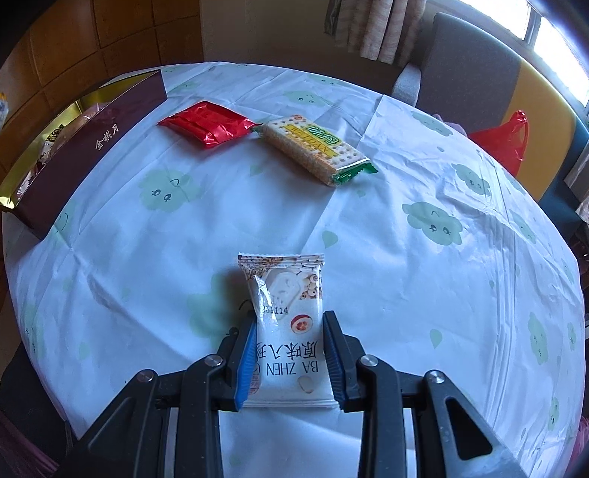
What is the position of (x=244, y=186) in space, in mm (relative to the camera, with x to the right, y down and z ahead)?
(-39, -41, 173)

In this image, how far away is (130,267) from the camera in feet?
0.412

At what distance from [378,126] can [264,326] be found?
256 millimetres

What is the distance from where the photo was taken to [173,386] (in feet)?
0.203

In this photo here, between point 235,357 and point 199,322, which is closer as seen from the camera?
point 235,357

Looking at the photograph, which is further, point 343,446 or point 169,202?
point 169,202

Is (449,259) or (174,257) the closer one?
(174,257)

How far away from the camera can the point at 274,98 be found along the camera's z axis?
0.863ft

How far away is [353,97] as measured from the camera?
28.6 centimetres

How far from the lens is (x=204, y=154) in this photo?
0.628ft

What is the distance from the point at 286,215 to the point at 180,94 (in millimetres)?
293

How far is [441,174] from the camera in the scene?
210 mm

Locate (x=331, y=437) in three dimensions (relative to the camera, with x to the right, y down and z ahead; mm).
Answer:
(20, 103, 85)

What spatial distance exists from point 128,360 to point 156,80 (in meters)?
0.341

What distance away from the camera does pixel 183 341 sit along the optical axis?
4.19 inches

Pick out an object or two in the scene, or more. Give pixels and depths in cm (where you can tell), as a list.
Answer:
- red plastic bag (509, 141)
- white BA ZHEN snack packet (286, 324): 10.9 cm
- red foil packet (207, 124): 19.9 cm

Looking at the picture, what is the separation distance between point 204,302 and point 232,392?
0.221ft

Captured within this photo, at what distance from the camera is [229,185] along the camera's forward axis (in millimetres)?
172
